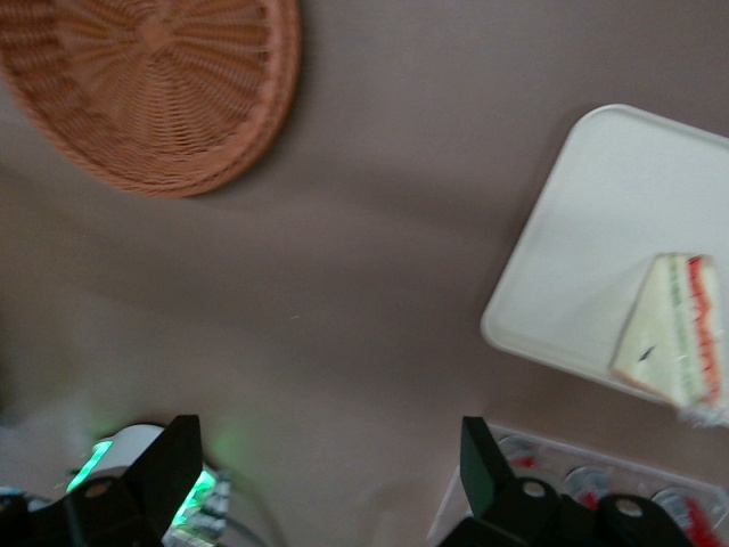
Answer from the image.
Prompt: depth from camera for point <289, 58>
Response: It's roughly 36.8 centimetres from the lens.

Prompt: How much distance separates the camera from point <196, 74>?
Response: It's about 42.4 centimetres away.

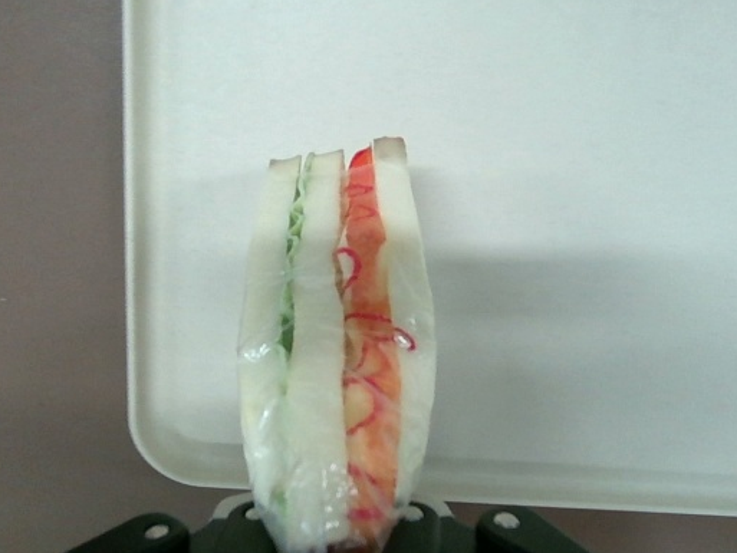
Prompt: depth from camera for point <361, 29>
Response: It's roughly 23.3 centimetres from the lens.

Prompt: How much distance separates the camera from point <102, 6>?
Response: It's about 23.0 centimetres away.

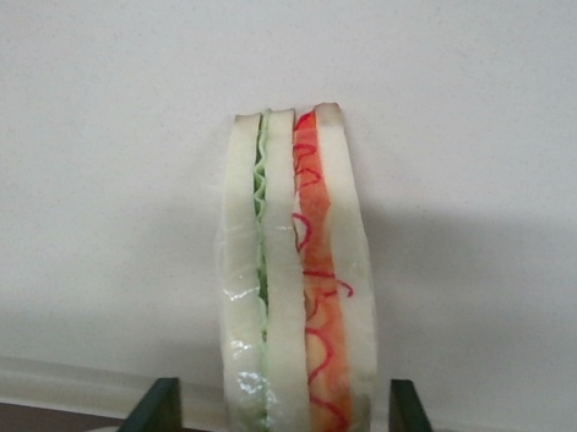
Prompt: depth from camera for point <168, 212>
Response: It's roughly 22.0 centimetres from the lens.

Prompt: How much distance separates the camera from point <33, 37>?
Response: It's about 20.6 centimetres away.

